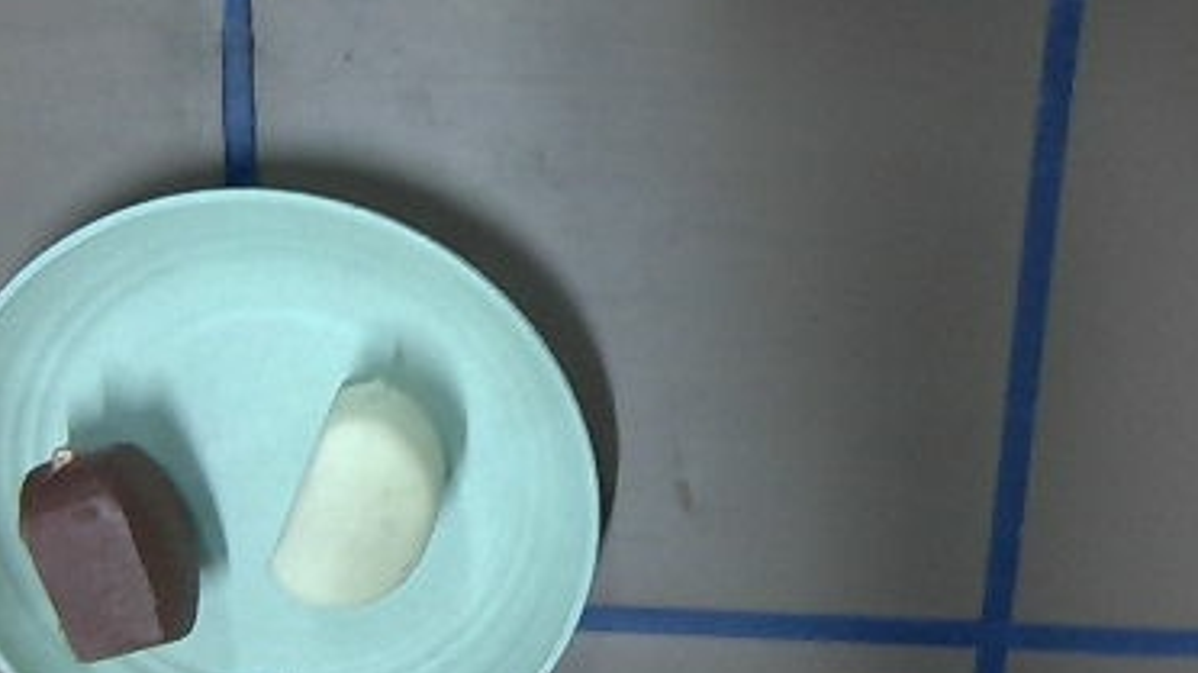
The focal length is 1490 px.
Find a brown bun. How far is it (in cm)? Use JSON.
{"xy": [104, 555], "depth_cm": 42.5}
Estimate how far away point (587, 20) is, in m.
0.434
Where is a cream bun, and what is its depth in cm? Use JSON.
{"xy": [362, 491], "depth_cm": 42.4}
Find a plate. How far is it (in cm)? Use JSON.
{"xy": [227, 320], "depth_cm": 45.2}
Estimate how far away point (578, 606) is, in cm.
44.8
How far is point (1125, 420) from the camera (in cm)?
46.3
